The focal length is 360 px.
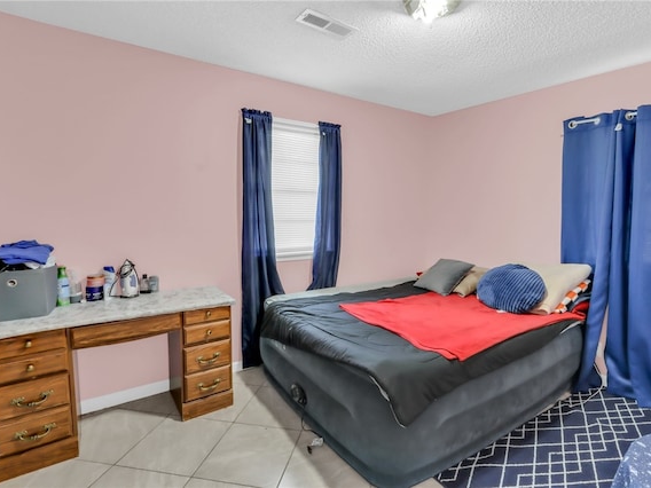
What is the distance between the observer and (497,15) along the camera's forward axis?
6.58 feet

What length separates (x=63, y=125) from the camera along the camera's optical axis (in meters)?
2.33

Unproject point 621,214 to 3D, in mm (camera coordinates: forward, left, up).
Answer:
(2529, -2138, 211)

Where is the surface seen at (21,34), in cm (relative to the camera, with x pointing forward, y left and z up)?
(220, 177, 122)

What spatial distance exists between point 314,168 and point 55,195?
6.40ft

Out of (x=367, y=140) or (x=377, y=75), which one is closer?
(x=377, y=75)

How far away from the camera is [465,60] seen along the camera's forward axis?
2.60m

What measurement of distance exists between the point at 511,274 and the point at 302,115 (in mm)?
2236

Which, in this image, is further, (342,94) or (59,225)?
(342,94)

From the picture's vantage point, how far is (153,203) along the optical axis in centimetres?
265

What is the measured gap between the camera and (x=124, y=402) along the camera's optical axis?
2601 mm

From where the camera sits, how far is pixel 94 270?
8.11 feet

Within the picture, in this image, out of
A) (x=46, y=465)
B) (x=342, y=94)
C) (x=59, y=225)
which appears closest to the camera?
(x=46, y=465)

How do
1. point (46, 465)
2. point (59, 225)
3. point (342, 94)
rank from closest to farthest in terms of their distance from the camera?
point (46, 465) < point (59, 225) < point (342, 94)

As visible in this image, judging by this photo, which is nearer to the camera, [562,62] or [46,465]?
[46,465]

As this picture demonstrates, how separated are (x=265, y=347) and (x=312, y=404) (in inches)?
30.5

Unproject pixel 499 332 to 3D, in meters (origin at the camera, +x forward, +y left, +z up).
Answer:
(2.17, -1.06, -0.54)

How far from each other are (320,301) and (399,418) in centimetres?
143

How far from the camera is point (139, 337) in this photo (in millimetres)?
2191

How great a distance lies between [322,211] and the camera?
3.39 meters

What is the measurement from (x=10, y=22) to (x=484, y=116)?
12.2ft

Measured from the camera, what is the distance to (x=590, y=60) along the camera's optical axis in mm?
2532

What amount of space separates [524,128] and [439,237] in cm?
142
